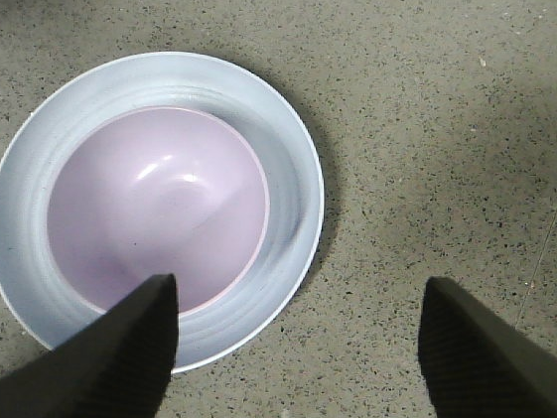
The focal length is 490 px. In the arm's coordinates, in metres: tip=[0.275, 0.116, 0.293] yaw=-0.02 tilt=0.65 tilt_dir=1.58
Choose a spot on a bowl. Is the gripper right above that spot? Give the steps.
Bowl: pixel (69, 205)
Where the gripper would land: (302, 321)
Offset right in the picture ≈ -0.147 m
Offset up in the picture ≈ 0.069 m
Picture right, in the arm's axes = (cos(yaw), sin(yaw)) = (cos(-0.02), sin(-0.02)) = (1.000, -0.020)
Picture up, in the arm's axes = (-sin(yaw), cos(yaw)) = (0.020, 1.000)
Move = offset right × picture right + offset up × picture up = -0.147 × (1.000, -0.020) + 0.069 × (0.020, 1.000) = (-0.146, 0.072) m
New position = tip + move = (0.275, 0.116) + (-0.146, 0.072) = (0.129, 0.188) m
Length of the move = √((-0.146)² + 0.072²) = 0.163 m
Lined up (within 0.02 m)? 0.163 ≥ 0.02, so no
